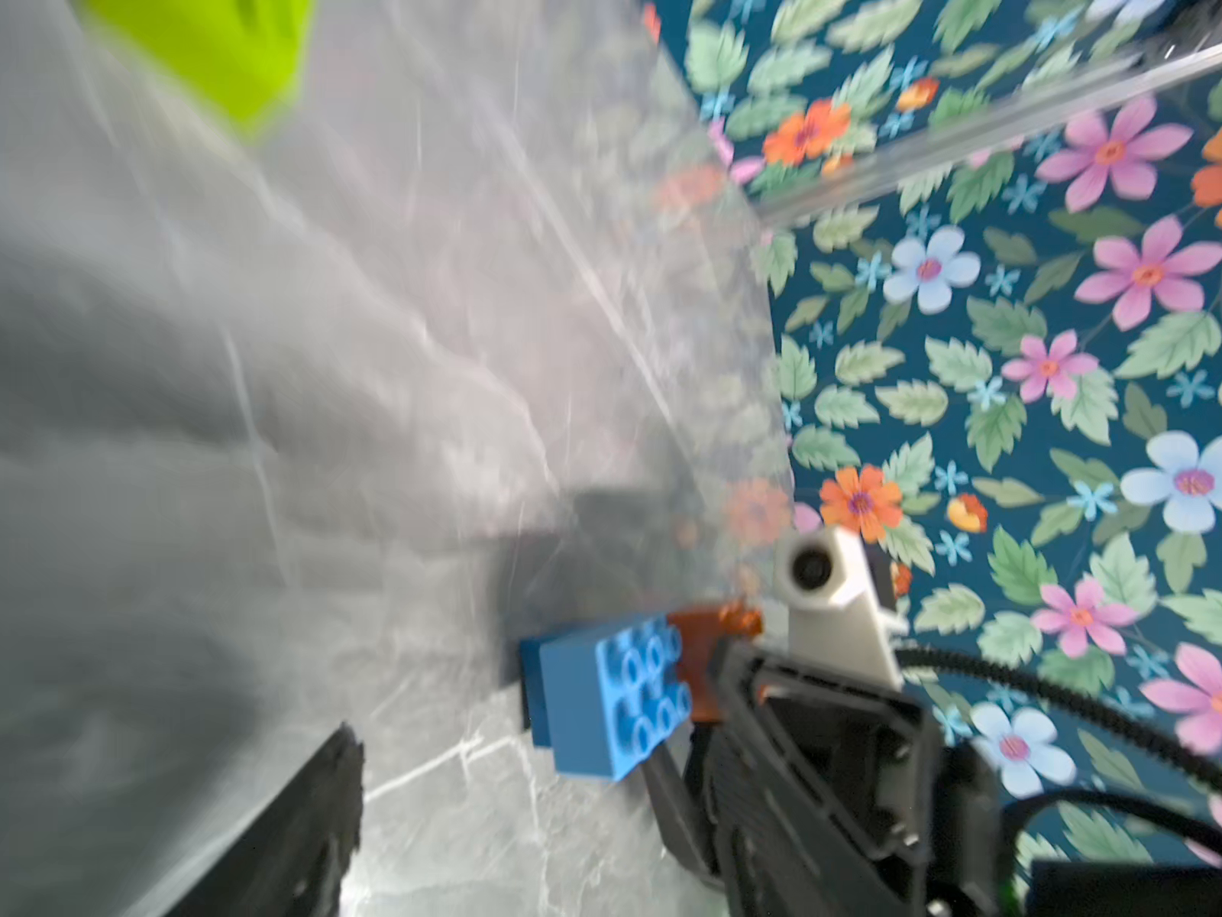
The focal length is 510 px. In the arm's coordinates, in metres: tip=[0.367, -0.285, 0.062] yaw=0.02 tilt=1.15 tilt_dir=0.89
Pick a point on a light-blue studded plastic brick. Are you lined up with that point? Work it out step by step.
Light-blue studded plastic brick: at (619, 701)
Going straight down, the gripper lands at: (377, 727)
Offset right in the image ≈ 0.055 m
Offset up in the image ≈ 0.003 m
Image right, in the arm's axes = (cos(yaw), sin(yaw)) = (cos(0.02), sin(0.02)) = (1.000, 0.020)
Image up, in the arm's axes = (-sin(yaw), cos(yaw)) = (-0.020, 1.000)
Move = offset right * image right + offset up * image up = 0.055 * (1.000, 0.020) + 0.003 * (-0.020, 1.000) = (0.055, 0.004) m
Goal = tip + move = (0.367, -0.285) + (0.055, 0.004) = (0.422, -0.281) m
Distance to move = sqrt(0.055^2 + 0.004^2) = 0.055 m
Lined up (within 0.02 m)? 0.055 >= 0.02, so no
